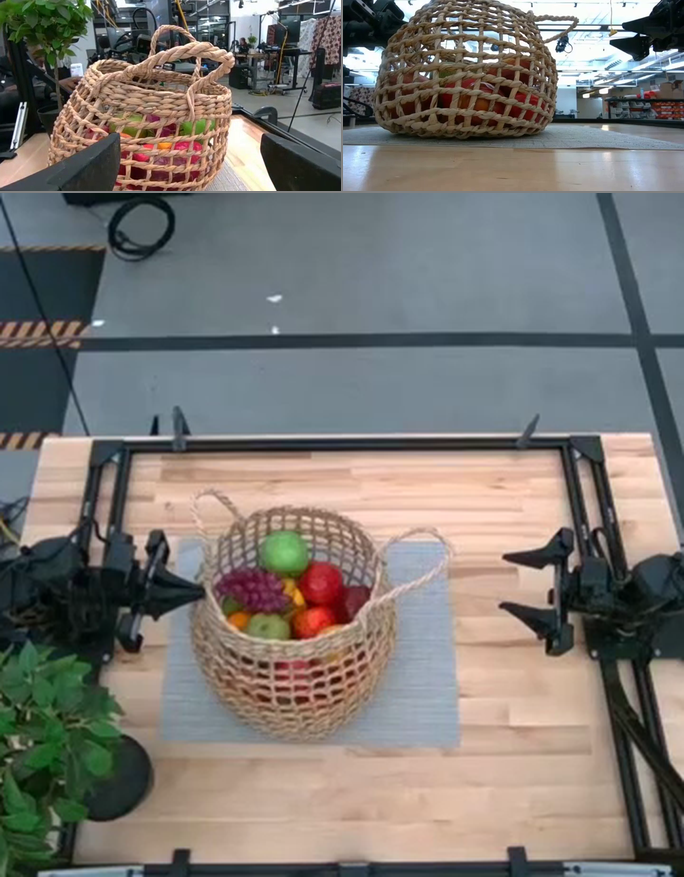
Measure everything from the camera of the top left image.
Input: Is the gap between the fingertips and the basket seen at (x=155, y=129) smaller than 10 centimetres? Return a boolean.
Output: false
